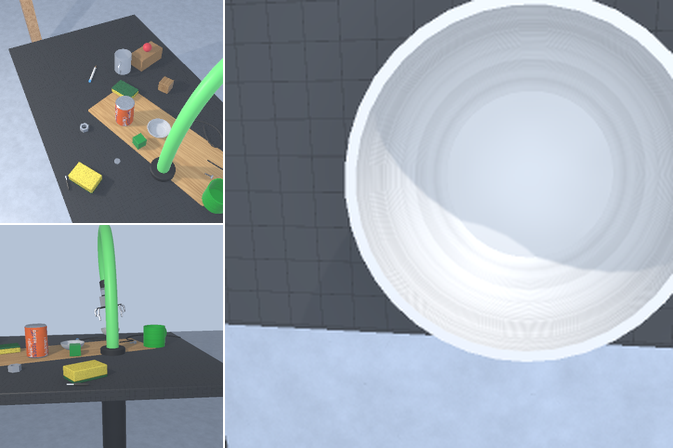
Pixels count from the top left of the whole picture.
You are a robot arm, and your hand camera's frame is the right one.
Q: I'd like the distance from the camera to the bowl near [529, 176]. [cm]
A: 20.1
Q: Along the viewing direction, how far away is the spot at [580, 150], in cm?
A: 19.7
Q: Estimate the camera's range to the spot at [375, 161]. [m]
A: 0.187
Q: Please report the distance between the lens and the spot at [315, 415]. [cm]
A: 102.9
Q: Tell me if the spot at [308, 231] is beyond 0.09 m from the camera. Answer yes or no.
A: Yes
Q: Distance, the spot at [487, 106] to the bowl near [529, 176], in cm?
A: 2.4
